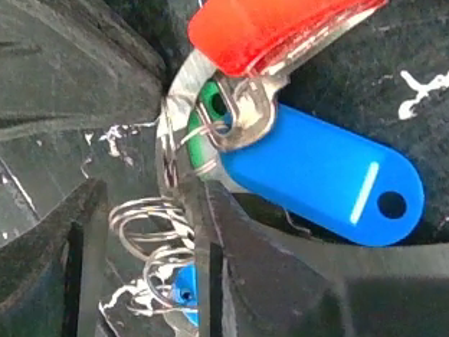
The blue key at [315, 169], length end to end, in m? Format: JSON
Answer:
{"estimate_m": 0.037}
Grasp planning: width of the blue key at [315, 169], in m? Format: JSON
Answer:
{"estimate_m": 0.021}
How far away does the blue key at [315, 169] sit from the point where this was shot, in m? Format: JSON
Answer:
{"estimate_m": 0.135}
